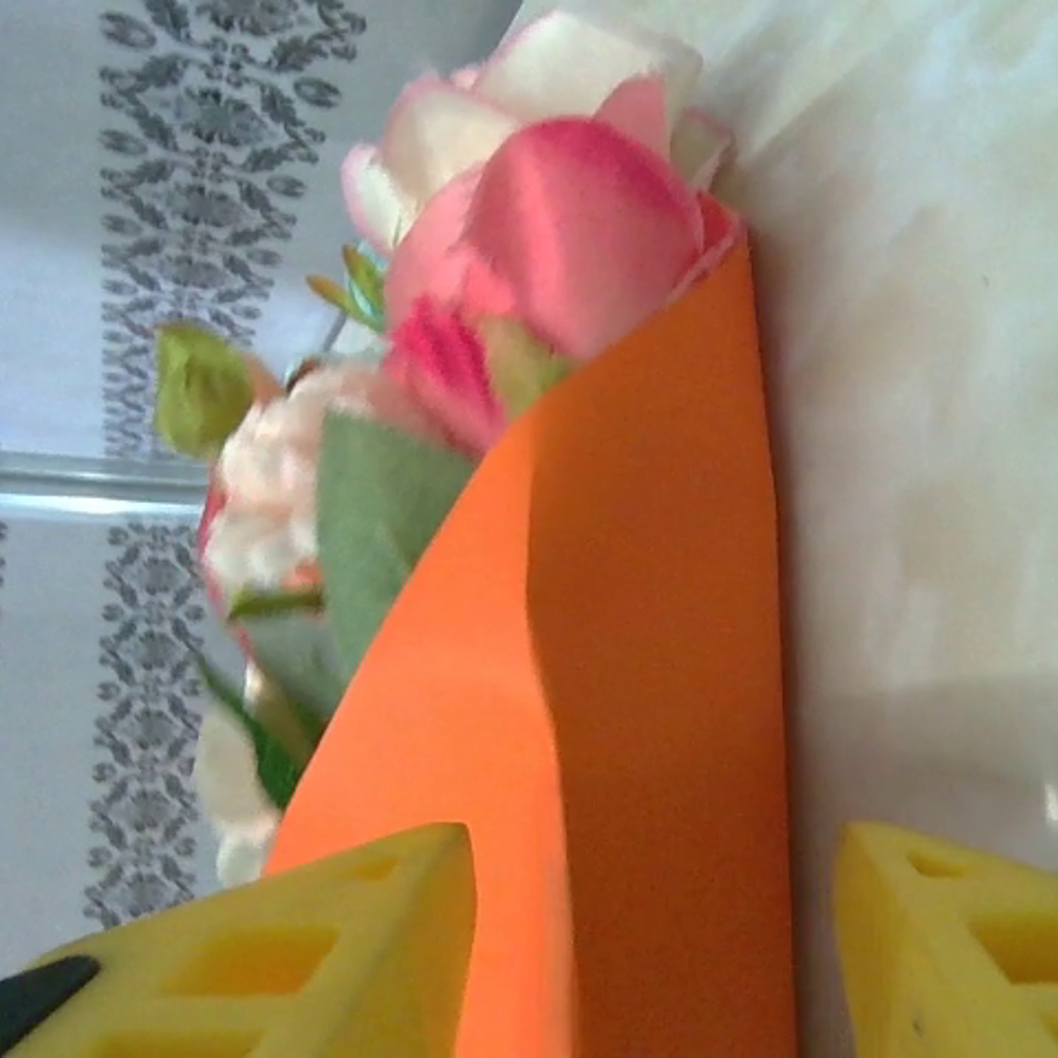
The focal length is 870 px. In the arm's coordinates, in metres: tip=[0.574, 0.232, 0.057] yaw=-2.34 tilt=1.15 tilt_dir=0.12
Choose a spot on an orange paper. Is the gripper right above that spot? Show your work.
Orange paper: at (567, 684)
Spot straight below the gripper: (897, 834)
Error right in the picture ~ -0.015 m
Error up in the picture ~ 0.019 m
Picture right, in the arm's axes = (cos(yaw), sin(yaw)) = (cos(-2.34), sin(-2.34)) = (-0.696, -0.718)
Picture up, in the arm's axes = (-sin(yaw), cos(yaw)) = (0.718, -0.696)
Move = error right * picture right + error up * picture up = -0.015 * (-0.696, -0.718) + 0.019 * (0.718, -0.696) = (0.024, -0.002) m
Goal = tip + move = (0.574, 0.232) + (0.024, -0.002) = (0.598, 0.230) m
Length of the move = sqrt(0.024**2 + (-0.002)**2) = 0.024 m
Lined up (within 0.02 m)? 0.024 >= 0.02, so no
